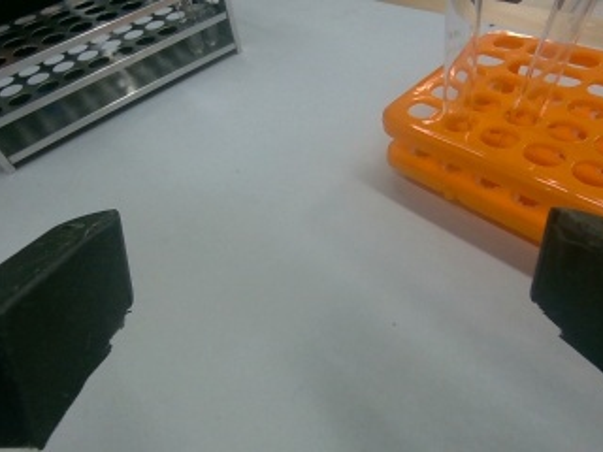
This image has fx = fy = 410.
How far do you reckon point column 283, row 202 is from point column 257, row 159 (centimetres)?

5.2 cm.

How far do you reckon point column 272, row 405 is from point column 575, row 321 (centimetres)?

13.8 cm.

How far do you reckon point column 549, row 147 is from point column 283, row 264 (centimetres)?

14.7 cm.

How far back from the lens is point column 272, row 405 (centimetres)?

18.1 cm.

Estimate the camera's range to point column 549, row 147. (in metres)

0.196 m.

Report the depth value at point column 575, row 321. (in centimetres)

7.6 cm.

